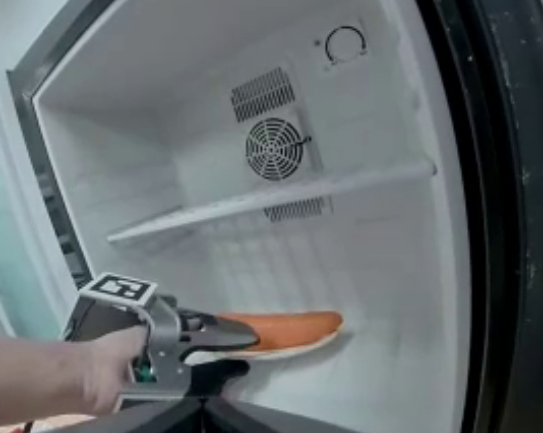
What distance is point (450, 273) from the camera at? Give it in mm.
168 mm.
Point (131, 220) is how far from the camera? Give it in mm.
That's 382 mm.
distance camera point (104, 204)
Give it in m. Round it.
Depth: 0.35 m.
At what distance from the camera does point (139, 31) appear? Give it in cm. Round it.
Maybe 24 cm.
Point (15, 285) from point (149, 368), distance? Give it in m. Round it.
roughly 2.04 m
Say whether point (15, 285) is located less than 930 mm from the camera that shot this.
no
